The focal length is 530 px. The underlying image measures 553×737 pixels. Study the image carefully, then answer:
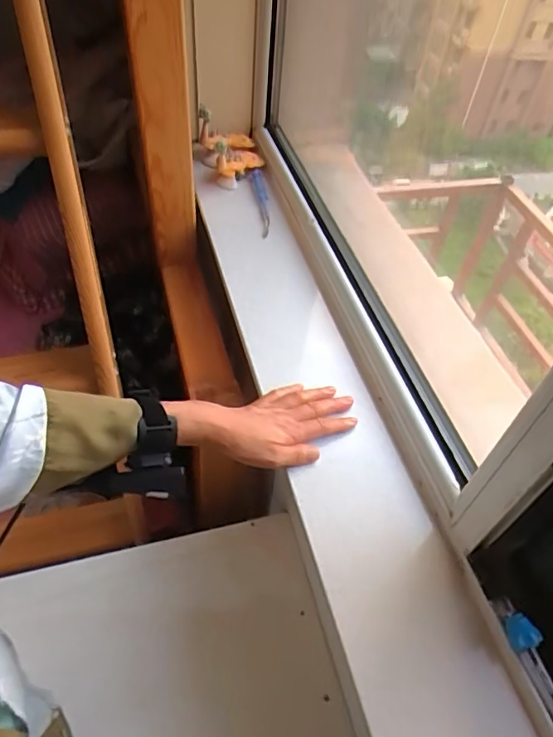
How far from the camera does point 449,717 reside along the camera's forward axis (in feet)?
1.432

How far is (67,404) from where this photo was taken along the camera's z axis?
44.7 cm

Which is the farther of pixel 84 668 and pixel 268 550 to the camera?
pixel 268 550

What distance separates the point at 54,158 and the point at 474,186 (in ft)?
3.648

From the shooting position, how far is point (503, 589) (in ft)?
1.602

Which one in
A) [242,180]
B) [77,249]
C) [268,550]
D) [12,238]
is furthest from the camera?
[12,238]

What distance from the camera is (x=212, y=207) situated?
87.2 centimetres

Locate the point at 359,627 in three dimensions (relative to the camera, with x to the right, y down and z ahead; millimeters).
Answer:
(74, 230, 475)

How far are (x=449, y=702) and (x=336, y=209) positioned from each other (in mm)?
713

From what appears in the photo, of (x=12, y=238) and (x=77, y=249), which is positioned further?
(x=12, y=238)

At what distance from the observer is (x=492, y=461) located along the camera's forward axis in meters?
0.453

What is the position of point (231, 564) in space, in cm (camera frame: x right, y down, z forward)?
(-5.9, 25.8, 70.8)

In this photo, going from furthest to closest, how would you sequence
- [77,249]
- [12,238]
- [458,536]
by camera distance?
[12,238], [77,249], [458,536]

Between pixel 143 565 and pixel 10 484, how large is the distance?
32.6cm

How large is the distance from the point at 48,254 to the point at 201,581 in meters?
0.866

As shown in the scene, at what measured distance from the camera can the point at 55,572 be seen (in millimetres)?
677

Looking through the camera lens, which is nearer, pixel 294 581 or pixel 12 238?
pixel 294 581

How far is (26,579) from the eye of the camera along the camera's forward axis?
66.1 cm

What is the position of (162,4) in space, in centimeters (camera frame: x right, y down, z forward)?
(-13.1, -41.6, 61.0)

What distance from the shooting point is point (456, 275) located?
5.532 feet

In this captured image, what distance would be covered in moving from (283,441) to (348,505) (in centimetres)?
9.5

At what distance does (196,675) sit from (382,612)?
27.7cm

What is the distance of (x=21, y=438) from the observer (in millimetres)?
416
